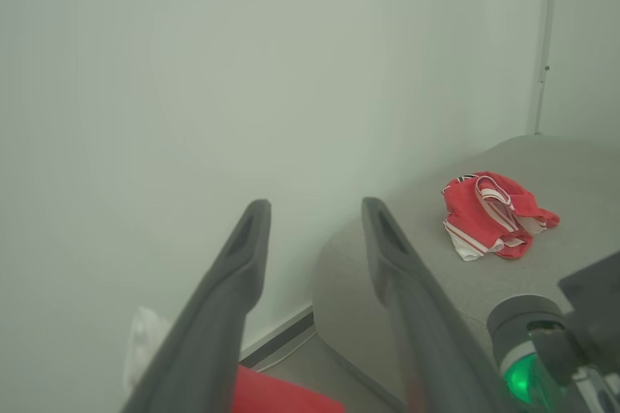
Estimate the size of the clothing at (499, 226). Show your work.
True size ≈ 17.4 cm
Edges: (457, 178), (524, 253)
Size in the image = √((524 - 457)² + (253 - 178)²) = 101 px
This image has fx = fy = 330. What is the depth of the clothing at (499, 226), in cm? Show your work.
Depth = focal length × true size / size in the image = 330 × 17.4 / 101 = 56.9 cm
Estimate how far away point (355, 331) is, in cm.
62.3
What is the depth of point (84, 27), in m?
0.444
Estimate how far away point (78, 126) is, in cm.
46.8
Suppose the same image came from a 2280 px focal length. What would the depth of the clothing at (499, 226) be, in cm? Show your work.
Depth = focal length × true size / size in the image = 2280 × 17.4 / 101 = 392.8 cm
